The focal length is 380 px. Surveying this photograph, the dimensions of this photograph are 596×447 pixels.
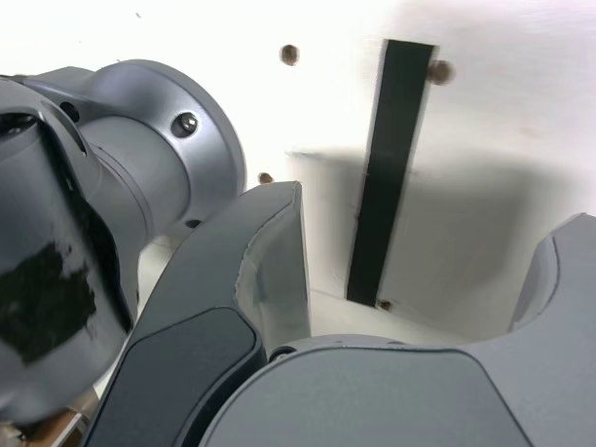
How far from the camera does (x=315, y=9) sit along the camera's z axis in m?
0.154

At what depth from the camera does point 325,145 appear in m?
0.186

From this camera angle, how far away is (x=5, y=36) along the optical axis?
214 mm

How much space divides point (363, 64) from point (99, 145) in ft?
0.391

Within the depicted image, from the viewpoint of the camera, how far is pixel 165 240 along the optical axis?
0.876ft

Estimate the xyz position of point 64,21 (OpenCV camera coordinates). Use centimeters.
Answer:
(-12.2, -10.6, 19.6)

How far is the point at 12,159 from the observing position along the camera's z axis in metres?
0.112

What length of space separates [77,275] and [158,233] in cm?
5.5

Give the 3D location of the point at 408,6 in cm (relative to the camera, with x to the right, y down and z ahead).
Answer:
(4.2, -8.3, 14.3)

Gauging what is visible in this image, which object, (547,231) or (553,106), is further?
(547,231)

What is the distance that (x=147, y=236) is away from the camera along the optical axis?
0.178 metres

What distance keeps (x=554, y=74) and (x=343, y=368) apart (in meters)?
0.143

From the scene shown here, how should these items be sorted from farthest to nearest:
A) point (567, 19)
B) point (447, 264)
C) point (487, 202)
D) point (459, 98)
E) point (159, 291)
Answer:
1. point (447, 264)
2. point (487, 202)
3. point (459, 98)
4. point (567, 19)
5. point (159, 291)

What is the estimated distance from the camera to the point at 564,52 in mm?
135

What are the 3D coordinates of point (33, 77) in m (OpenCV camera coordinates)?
(-0.137, -0.076, 0.194)

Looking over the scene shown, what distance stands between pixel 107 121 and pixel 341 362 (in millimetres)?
172

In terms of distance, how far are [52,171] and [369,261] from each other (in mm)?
158

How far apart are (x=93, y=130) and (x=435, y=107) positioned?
153 mm

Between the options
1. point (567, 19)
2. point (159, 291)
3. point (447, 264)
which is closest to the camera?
point (159, 291)

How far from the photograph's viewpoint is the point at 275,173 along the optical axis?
205mm

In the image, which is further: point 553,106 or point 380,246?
point 380,246

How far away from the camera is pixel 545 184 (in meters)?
0.162

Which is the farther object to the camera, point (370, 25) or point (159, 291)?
point (370, 25)
